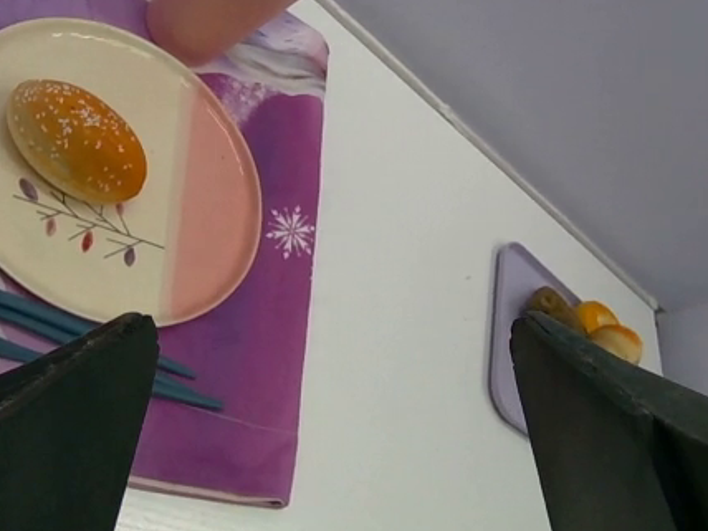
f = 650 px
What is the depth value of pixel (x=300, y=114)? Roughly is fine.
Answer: 0.54 meters
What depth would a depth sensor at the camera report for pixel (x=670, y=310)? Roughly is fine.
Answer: 1.05 meters
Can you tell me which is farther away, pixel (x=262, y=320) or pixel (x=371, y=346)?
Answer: pixel (x=371, y=346)
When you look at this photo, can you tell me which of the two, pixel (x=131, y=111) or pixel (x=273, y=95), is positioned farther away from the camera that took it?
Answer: pixel (x=273, y=95)
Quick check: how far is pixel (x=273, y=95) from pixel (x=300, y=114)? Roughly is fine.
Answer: 0.03 meters
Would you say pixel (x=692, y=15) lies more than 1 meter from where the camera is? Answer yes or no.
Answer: no
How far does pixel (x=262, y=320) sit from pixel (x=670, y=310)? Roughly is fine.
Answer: 0.83 meters
